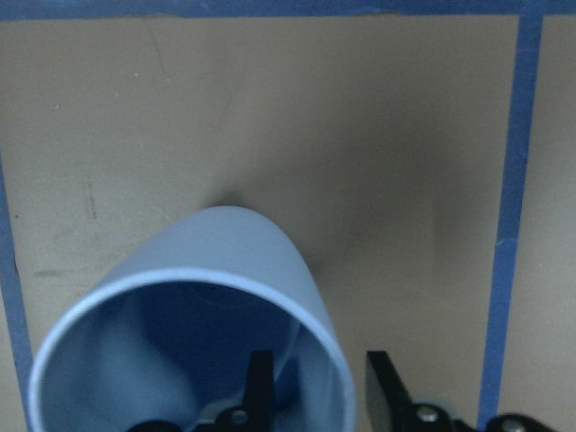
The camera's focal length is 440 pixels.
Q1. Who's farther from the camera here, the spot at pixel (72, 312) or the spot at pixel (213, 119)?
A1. The spot at pixel (213, 119).

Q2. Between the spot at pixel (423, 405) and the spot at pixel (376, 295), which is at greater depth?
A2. The spot at pixel (376, 295).

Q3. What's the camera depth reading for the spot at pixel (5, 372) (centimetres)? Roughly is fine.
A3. Around 22 centimetres.

